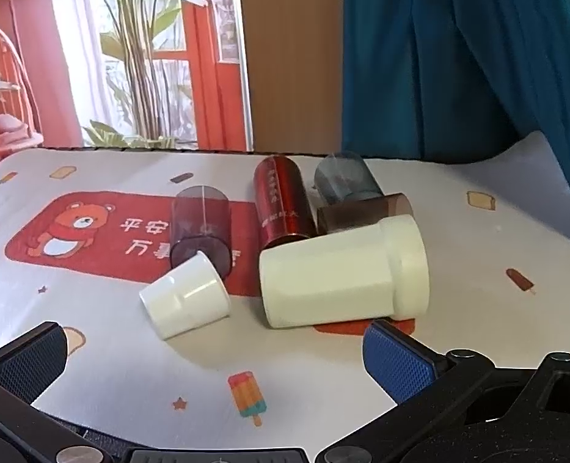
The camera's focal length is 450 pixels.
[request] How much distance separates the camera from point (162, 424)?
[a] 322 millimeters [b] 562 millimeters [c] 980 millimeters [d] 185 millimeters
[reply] [a] 322 millimeters
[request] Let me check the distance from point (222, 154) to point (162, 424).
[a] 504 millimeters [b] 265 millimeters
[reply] [a] 504 millimeters
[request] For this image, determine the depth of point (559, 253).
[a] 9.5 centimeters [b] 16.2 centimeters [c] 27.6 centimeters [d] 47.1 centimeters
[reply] [d] 47.1 centimeters
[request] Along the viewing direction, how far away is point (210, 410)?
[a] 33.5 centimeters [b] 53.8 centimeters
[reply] [a] 33.5 centimeters
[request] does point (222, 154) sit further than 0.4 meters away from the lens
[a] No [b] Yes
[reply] [b] Yes
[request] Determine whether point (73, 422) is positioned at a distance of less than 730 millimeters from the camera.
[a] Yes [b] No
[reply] [a] Yes
